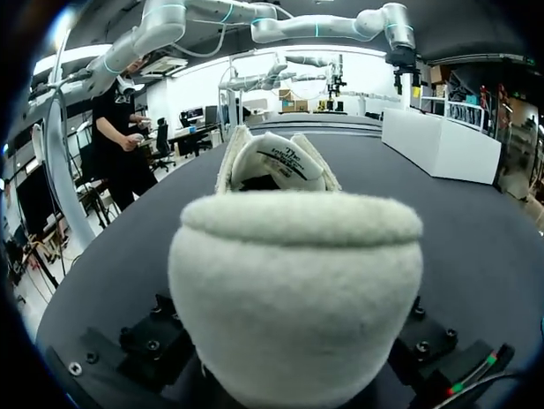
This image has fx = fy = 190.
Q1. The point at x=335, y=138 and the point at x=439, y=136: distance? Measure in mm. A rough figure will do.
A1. 449

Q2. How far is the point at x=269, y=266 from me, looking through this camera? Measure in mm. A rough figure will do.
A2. 41

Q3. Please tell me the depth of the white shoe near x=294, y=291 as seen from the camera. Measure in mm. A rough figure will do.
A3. 38

